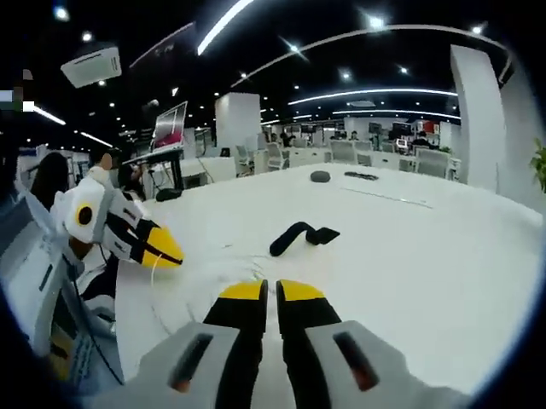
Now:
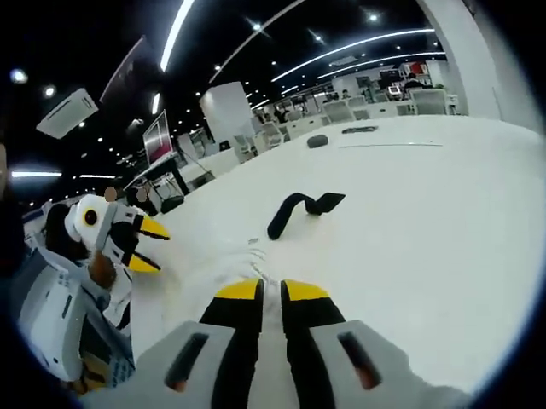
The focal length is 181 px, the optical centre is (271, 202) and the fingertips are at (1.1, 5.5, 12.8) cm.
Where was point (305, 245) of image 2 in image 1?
[303, 267]
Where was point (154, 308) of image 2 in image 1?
[144, 298]
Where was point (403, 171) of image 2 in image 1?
[393, 225]
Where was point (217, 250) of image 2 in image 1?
[216, 254]
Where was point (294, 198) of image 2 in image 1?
[299, 227]
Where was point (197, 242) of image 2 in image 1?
[194, 241]
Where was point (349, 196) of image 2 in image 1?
[343, 234]
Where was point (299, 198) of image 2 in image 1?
[303, 227]
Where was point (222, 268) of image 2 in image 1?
[221, 271]
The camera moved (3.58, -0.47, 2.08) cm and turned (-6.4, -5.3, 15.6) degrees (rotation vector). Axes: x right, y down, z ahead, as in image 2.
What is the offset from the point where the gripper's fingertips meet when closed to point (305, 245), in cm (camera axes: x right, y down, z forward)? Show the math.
Match in image 1: (303, 267)
Lens distortion: small
Corrected for the turn = (303, 267) rotated by (6.4, 5.3, -15.6) degrees = (333, 233)
Parallax in x = 333 - 305 = 28 px
Pixels from centre = 333 - 271 = 62 px
Depth = (focal length * move right - pixels from centre * move ahead) / parallax = (181 * 3.58 - 62 * 2.08) / 28 = (647.98 - 128.96) / 28 = 519.02 / 28 = 18.5 cm
Right of the camera ≈ 3.6 cm
Down from the camera ≈ 4.5 cm
From the fingertips = (right, down, depth) - fingertips = (3.6, 4.5, 18.5) - (1.1, 5.5, 12.8) = (2.5, -1.0, 5.7) cm
Would closing now pinch that exact spot? no
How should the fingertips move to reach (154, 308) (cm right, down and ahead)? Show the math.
Match in image 1: (144, 298)
Lens distortion: too large to triangulate
Depth ≈ 15.3 cm
Right of the camera ≈ -13.8 cm
Down from the camera ≈ 12.5 cm
From the fingertips = (right, down, depth) - fingertips = (-13.8, 12.5, 15.3) - (1.1, 5.5, 12.8) = (-14.9, 7.0, 2.5) cm
Would closing now pinch that exact spot? no
